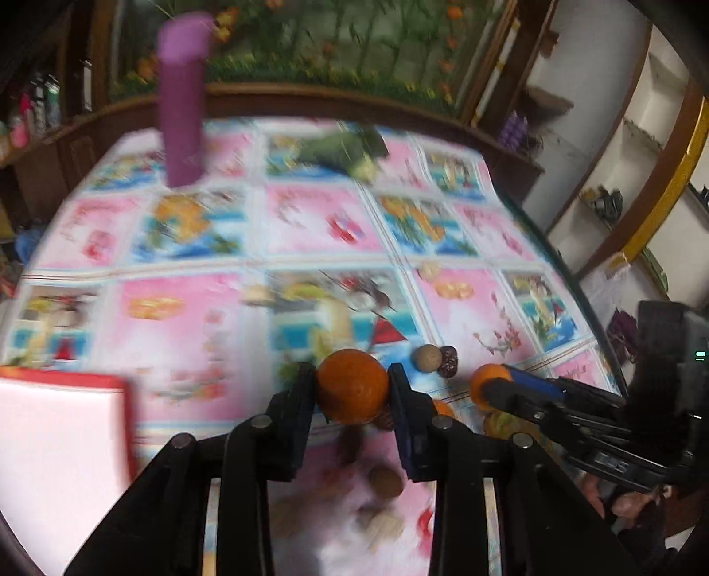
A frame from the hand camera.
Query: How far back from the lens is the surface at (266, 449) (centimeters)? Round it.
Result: Approximately 7 cm.
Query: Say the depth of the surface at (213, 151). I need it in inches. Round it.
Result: Approximately 14 in.
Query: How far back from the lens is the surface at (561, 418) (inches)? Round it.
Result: Approximately 4 in.
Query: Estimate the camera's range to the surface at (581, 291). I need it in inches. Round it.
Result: Approximately 14 in.
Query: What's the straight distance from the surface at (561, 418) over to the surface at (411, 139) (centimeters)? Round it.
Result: Approximately 52 cm.
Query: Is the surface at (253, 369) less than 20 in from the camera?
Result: Yes.
